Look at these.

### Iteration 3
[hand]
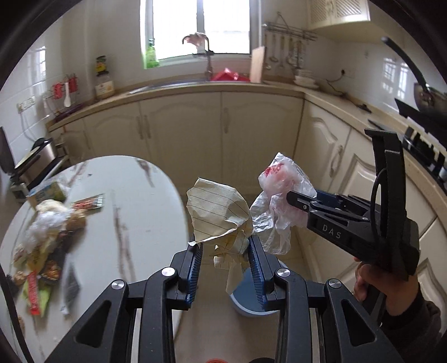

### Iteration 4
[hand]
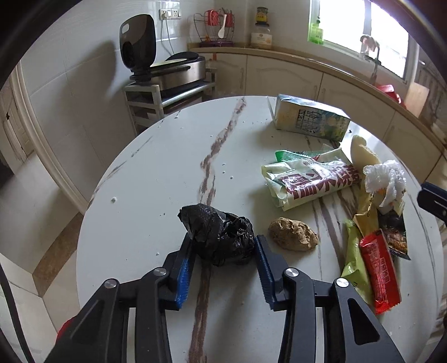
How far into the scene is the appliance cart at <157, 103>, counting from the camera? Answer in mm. about 655 mm
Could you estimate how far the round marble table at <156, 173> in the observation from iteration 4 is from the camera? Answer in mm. about 192 mm
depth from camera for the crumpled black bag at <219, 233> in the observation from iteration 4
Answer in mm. about 105 mm
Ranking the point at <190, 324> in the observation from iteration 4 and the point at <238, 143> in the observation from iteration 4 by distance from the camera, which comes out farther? the point at <238, 143> in the observation from iteration 4
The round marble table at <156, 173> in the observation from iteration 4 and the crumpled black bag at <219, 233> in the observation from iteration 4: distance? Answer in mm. about 123 mm
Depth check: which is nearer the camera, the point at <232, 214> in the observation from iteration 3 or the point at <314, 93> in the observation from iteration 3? the point at <232, 214> in the observation from iteration 3
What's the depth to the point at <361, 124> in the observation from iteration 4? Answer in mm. about 659 mm
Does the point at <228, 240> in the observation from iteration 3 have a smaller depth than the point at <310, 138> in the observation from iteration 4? yes
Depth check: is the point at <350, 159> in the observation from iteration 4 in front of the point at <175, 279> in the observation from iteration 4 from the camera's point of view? no
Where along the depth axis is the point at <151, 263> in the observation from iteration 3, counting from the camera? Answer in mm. about 191 mm
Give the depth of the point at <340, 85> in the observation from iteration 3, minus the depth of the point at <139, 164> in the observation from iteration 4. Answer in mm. 793 mm
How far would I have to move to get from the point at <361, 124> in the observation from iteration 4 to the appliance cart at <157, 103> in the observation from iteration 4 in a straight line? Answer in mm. about 997 mm
